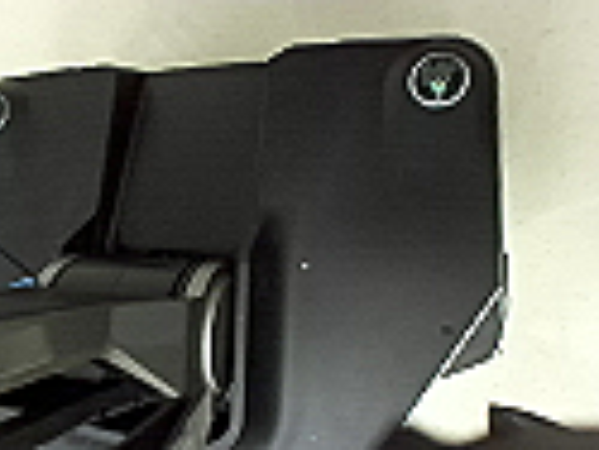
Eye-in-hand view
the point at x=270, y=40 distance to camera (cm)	76
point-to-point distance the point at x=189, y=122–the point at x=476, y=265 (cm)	36
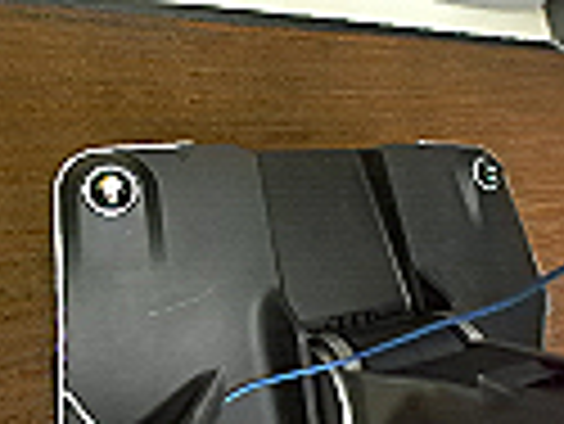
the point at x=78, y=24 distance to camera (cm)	73
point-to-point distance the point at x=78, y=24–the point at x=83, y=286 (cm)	55
